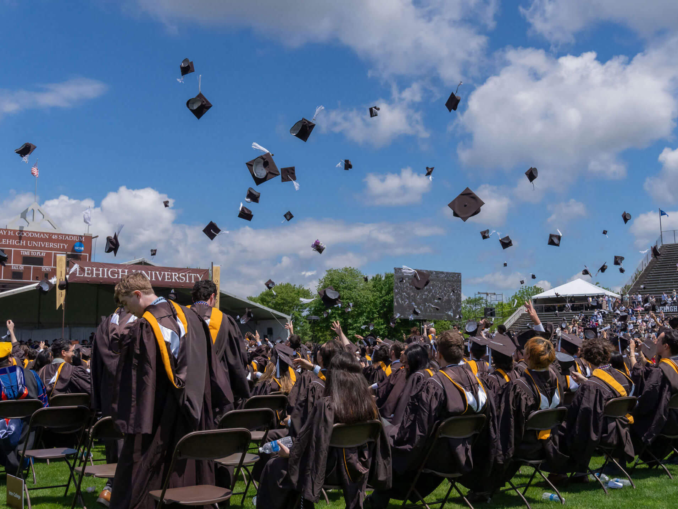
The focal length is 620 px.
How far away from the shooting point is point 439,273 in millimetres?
31790

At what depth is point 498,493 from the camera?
18.9 feet

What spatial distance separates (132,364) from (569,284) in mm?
35037

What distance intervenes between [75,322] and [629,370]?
29784 mm

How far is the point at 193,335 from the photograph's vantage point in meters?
4.01

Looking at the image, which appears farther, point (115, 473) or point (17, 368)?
point (17, 368)

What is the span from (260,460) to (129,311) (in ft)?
6.71

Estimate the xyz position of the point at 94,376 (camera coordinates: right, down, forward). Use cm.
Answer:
(-185, 92, 469)

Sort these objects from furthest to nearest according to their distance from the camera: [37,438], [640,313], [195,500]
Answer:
[640,313]
[37,438]
[195,500]

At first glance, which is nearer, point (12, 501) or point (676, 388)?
point (12, 501)

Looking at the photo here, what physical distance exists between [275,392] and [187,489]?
2.59 metres

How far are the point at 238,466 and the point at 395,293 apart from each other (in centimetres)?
2574

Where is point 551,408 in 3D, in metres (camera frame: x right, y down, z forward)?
(1.78, 1.29, 5.23)

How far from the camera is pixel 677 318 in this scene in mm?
11216

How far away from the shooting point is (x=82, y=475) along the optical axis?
4.44 meters

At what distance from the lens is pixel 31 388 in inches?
247

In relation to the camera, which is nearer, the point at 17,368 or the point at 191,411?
the point at 191,411

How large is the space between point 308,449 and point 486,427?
1.90 metres

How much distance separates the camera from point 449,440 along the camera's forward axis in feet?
15.5

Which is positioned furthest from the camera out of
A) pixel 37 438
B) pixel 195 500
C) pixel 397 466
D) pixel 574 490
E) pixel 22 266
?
pixel 22 266

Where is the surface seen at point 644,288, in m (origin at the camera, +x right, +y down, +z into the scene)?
(17.98, 1.97, 36.74)

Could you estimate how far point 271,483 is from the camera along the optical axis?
4010 millimetres

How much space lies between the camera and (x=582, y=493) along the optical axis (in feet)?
18.6
